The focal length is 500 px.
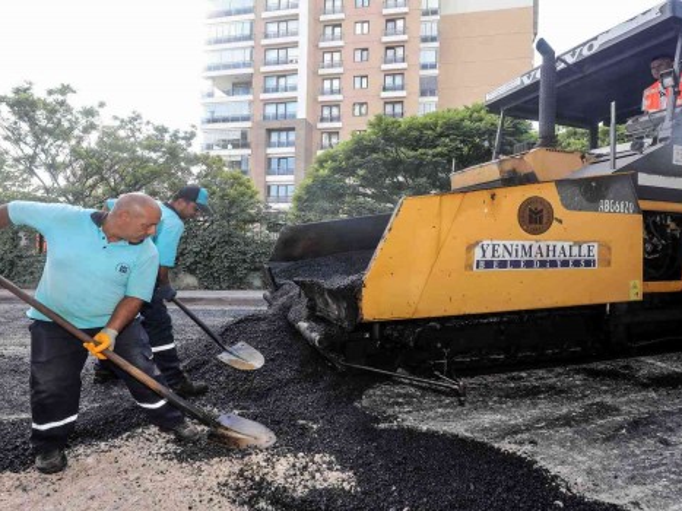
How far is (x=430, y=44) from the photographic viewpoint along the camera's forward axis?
37.8m

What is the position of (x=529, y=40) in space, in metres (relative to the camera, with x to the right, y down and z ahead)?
(13.94, -15.92, 36.53)

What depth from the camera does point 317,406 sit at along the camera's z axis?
2983 mm

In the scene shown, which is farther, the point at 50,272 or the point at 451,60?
the point at 451,60

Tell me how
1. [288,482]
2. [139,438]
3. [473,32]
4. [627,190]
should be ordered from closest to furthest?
[288,482] → [139,438] → [627,190] → [473,32]

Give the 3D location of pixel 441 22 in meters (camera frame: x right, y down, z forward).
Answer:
(7.76, -17.90, 38.08)

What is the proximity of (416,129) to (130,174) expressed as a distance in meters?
10.2

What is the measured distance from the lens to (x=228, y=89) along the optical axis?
149ft

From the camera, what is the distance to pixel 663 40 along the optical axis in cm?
352

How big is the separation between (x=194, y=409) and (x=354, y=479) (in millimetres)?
936

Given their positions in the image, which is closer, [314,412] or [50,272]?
[50,272]

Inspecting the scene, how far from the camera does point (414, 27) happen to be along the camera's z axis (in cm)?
3746

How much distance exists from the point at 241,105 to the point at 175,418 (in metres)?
42.4

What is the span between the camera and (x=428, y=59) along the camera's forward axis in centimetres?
3791

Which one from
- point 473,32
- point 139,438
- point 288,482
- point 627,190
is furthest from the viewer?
point 473,32

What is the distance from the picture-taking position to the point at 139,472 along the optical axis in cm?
228

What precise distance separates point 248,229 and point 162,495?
1112 centimetres

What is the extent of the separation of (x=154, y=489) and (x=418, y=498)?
1.11m

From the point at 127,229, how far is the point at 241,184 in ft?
81.7

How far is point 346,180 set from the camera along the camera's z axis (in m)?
19.2

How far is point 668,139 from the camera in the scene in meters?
3.47

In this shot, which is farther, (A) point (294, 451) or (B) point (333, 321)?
(B) point (333, 321)

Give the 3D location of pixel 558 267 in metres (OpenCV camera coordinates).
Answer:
(1.35, 0.08, 3.05)
